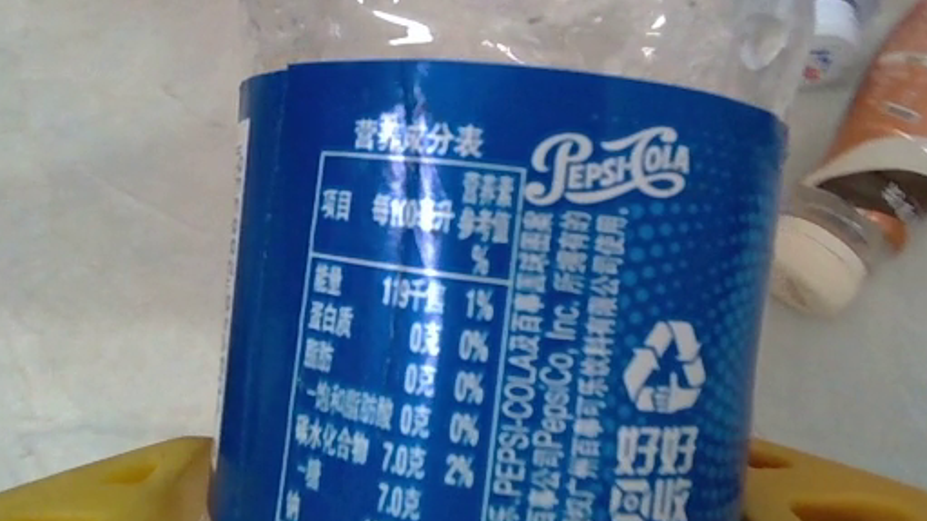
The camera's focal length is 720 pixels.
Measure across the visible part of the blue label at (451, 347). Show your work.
Physical size ≈ 4.5 cm
Opposite edges: (231, 331), (754, 371)
Size in pixels = √((754 − 231)² + (371 − 331)²) = 525 px
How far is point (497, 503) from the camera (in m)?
0.050
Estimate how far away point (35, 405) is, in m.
0.283
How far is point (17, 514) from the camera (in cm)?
7.0
